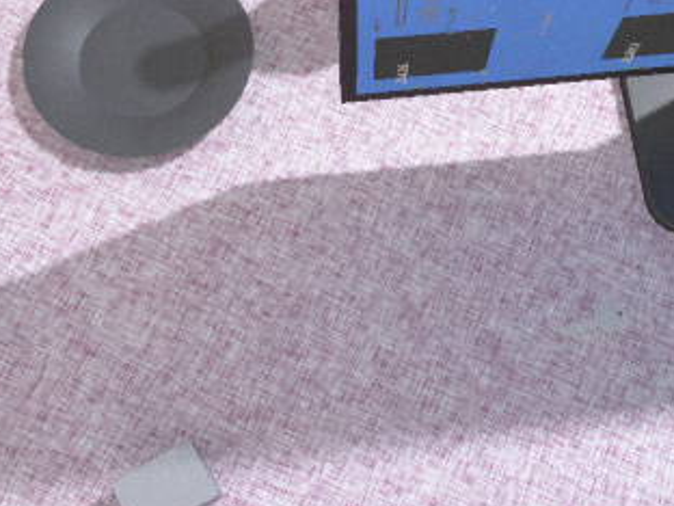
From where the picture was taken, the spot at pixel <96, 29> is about 62.5 cm away.
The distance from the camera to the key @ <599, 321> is 56.1 cm.
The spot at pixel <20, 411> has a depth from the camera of 55.3 cm.
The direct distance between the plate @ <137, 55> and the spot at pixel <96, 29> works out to 3.5 cm.
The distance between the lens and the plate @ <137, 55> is 61.9 cm.
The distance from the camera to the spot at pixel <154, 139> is 59.1 cm.
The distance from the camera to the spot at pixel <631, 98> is 59.8 cm.
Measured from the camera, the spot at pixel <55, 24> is 61.7 cm away.
